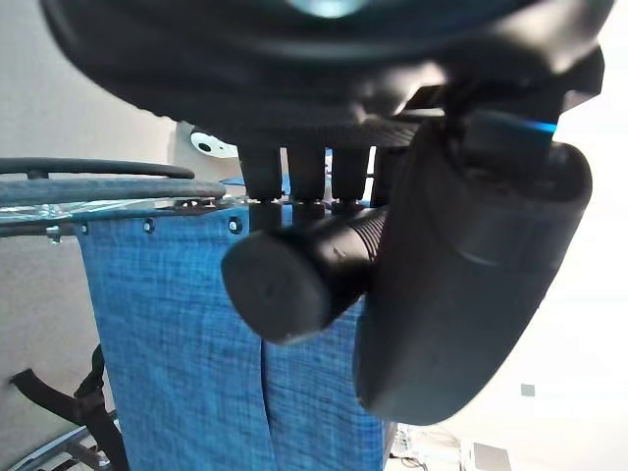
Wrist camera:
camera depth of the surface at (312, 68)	49 millimeters.
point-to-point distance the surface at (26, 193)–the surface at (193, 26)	171 millimeters.
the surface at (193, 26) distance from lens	40 millimeters.
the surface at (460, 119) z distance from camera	55 millimeters.
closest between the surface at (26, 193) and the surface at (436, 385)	The surface at (436, 385).
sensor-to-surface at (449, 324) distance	62 millimeters.
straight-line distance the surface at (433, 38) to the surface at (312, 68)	19 millimeters.
